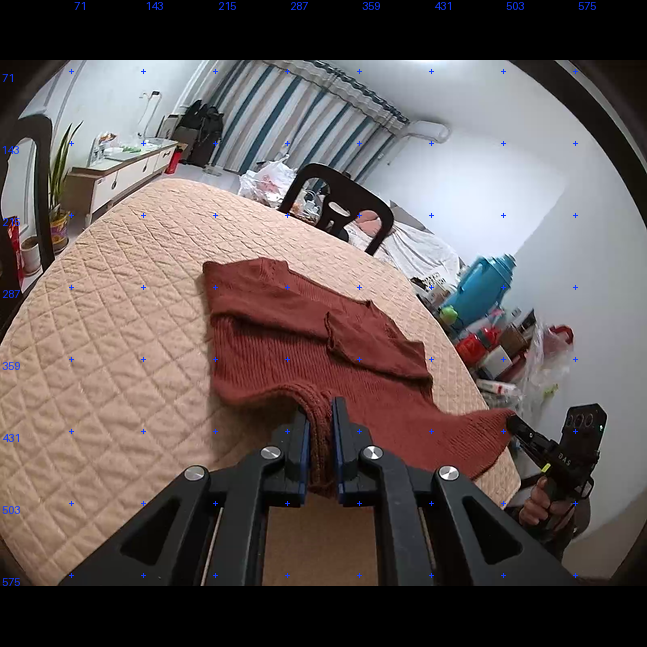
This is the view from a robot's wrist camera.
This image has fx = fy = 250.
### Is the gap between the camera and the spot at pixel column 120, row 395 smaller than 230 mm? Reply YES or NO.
YES

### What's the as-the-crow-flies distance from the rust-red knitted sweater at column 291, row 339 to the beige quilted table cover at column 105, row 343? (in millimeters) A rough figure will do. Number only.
201

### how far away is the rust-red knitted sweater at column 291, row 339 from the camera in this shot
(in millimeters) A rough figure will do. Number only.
286

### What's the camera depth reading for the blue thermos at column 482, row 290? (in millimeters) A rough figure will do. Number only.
728

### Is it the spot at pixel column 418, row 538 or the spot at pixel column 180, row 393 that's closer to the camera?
spot at pixel column 418, row 538

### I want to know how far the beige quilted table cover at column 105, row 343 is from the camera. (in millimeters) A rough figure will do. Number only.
157

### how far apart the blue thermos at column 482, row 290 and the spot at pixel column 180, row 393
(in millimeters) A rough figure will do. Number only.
904

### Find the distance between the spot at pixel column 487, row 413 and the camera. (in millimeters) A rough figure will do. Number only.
240

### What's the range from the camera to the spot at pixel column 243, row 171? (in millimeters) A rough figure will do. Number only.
3183

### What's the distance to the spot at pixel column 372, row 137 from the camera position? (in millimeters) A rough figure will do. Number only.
3188

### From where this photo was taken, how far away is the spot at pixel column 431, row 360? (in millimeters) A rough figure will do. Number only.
493

